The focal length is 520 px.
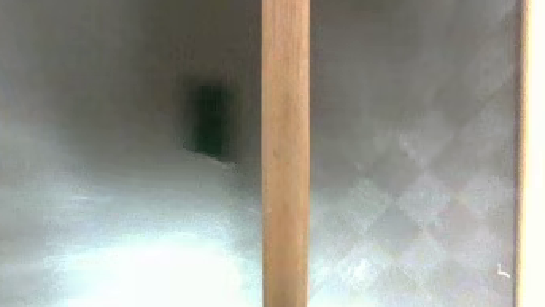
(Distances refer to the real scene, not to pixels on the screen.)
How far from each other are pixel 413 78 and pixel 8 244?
0.125m

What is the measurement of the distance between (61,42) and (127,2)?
0.067 ft

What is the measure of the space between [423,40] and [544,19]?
3.7cm

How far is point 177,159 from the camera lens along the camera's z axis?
146mm

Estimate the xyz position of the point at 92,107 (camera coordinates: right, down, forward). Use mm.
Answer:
(-49, -12, 141)

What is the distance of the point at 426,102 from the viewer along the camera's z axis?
152mm

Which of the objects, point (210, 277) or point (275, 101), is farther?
point (210, 277)

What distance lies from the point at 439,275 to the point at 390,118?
5.3cm

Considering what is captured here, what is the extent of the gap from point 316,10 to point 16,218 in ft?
0.332

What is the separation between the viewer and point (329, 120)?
0.149 meters

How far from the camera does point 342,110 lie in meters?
0.149

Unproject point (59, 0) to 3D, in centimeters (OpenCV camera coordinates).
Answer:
(-5.5, -3.9, 13.6)

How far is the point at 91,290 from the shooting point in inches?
5.85

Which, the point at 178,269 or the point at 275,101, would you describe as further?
the point at 178,269

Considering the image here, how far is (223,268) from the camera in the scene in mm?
152

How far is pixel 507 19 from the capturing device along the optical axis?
0.495 feet

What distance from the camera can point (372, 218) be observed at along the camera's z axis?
0.509 feet

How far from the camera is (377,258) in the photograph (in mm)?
157

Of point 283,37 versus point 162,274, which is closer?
point 283,37

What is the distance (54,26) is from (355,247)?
0.342 feet

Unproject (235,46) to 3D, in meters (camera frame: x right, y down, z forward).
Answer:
(-0.010, -0.029, 0.143)
